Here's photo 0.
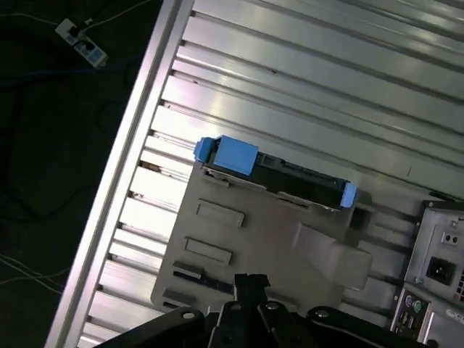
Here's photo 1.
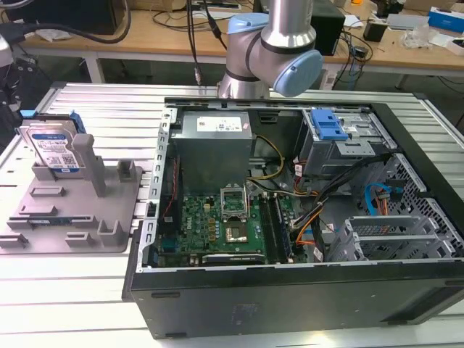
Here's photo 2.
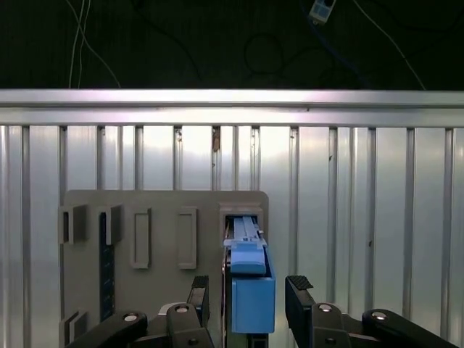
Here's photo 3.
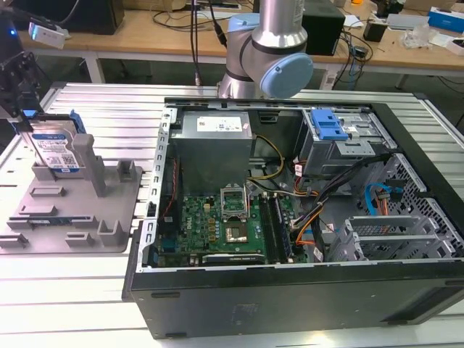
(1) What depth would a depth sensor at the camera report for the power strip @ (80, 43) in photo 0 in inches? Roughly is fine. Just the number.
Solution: 45
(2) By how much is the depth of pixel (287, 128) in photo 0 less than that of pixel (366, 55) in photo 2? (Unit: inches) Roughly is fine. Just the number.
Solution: 29
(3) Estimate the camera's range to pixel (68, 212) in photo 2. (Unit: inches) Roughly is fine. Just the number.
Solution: 10
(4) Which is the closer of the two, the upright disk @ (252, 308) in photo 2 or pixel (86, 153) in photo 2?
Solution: upright disk @ (252, 308) in photo 2
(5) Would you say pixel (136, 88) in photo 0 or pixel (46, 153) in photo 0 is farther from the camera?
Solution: pixel (46, 153) in photo 0
